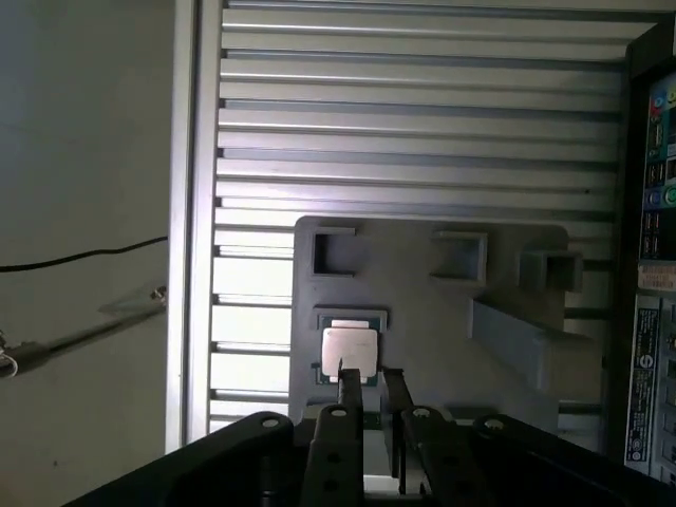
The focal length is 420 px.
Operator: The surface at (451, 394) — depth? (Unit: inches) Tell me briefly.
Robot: About 13.2 inches from the camera.
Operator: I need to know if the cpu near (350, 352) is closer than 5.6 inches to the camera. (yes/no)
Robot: No.
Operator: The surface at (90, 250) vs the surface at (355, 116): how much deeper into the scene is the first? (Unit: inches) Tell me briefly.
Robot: By about 32.3 inches.
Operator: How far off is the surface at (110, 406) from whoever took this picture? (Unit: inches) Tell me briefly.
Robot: That's 46.9 inches.
